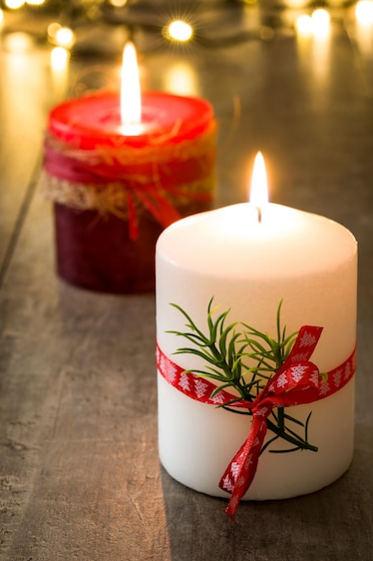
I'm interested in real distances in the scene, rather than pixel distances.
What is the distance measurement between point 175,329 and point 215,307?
5cm

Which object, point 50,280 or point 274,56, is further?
point 274,56

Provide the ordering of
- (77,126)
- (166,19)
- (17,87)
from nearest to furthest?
(77,126) → (17,87) → (166,19)

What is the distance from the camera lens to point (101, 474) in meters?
0.84

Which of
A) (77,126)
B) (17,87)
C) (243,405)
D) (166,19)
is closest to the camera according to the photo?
(243,405)

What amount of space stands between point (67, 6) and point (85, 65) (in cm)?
39

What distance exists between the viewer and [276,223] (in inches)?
31.0

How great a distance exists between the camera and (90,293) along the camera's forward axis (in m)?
1.18

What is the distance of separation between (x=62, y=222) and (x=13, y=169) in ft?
1.33

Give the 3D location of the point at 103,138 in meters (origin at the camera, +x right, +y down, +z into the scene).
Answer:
(-0.09, -0.15, 1.09)

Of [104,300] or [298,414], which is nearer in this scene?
[298,414]

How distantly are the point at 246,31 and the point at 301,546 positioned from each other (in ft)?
5.38

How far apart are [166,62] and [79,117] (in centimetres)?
92

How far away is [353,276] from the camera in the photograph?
770mm

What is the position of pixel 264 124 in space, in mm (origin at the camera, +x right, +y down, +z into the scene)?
(128, -255, 1702)

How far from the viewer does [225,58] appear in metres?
2.04

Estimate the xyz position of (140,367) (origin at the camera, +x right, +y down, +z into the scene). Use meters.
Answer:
(-0.05, 0.09, 1.02)

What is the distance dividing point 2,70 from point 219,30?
19.4 inches

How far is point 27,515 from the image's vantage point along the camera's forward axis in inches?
31.0

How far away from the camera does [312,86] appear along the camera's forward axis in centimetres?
188

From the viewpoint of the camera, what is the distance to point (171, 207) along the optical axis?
3.65 ft

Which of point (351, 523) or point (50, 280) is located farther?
point (50, 280)

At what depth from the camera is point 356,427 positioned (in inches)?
35.5
